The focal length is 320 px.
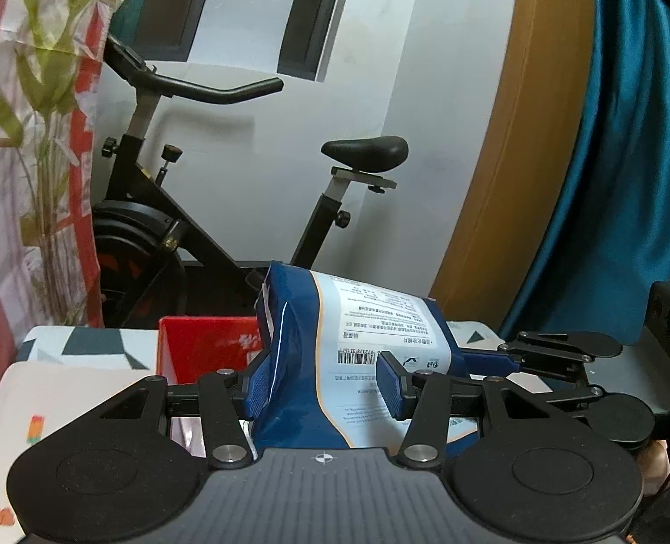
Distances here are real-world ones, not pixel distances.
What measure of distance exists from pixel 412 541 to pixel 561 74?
0.966 meters

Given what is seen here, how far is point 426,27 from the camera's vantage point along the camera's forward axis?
86.5cm

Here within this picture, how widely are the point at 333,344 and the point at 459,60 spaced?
3.099ft

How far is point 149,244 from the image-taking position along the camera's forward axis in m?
0.769

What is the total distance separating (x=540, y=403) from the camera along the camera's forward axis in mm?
72

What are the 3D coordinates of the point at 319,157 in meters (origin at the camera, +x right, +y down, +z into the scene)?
(-0.054, -0.415, 1.125)

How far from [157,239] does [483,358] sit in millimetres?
829

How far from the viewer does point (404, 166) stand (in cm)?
102.0

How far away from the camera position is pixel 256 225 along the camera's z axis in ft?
3.802

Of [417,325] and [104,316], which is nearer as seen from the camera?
[417,325]

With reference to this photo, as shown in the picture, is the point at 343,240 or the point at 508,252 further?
the point at 343,240

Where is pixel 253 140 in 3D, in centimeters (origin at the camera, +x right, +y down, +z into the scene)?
(-27.2, -44.8, 102.0)

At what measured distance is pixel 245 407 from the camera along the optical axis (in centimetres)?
9.6

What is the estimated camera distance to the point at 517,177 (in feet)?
2.238

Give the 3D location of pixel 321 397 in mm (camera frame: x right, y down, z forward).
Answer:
(-6, 56, 137)

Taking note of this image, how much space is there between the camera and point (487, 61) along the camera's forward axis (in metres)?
0.639

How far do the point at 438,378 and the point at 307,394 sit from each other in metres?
0.061

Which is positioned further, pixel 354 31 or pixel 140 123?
pixel 354 31

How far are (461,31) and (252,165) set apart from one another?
2.700ft

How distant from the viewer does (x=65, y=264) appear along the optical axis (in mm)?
482

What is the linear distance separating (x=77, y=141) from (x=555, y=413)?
750mm

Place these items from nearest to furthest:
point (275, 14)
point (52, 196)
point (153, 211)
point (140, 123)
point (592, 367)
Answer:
point (592, 367), point (52, 196), point (140, 123), point (153, 211), point (275, 14)

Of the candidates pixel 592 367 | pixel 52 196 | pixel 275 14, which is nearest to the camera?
pixel 592 367
